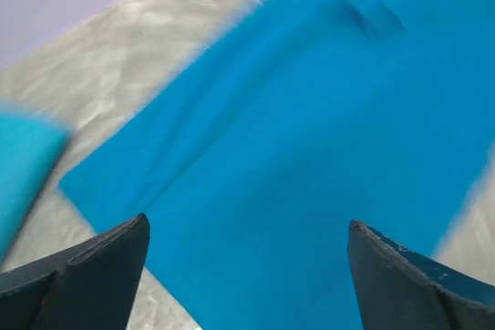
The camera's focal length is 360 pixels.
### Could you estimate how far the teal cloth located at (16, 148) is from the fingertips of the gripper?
Approximately 14.2 in.

